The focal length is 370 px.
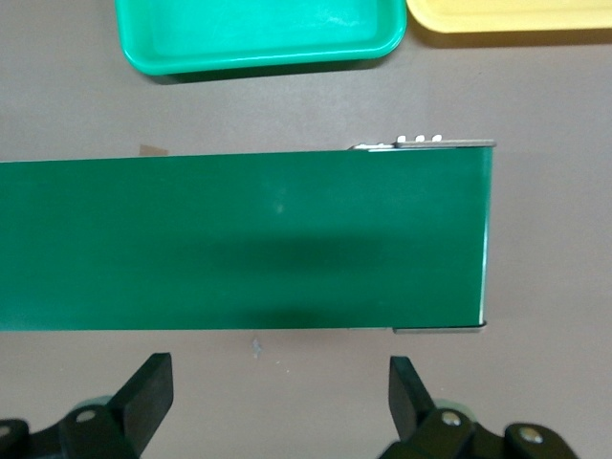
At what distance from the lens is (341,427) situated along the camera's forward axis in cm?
41.1

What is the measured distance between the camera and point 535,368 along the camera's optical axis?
390mm

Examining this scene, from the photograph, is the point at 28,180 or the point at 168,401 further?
the point at 28,180

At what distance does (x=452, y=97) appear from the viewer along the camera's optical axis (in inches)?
13.65

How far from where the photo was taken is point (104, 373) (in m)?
0.41

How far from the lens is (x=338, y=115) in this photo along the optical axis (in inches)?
13.95

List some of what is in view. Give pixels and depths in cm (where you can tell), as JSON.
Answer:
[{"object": "green tray", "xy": [259, 32], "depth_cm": 34.3}, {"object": "yellow tray", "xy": [508, 10]}]

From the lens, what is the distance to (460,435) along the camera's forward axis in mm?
97

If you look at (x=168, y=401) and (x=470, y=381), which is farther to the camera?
(x=470, y=381)

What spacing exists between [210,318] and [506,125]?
0.33 meters

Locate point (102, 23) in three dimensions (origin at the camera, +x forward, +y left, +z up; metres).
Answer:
(0.349, 0.196, 0.198)

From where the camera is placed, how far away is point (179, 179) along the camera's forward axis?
0.30 meters

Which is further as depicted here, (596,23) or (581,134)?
(581,134)

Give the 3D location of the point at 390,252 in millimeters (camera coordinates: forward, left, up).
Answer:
(304, -67, -18)

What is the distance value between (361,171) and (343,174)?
0.01 metres

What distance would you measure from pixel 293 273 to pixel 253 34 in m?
0.23

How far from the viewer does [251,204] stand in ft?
0.98

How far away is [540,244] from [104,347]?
0.47 m
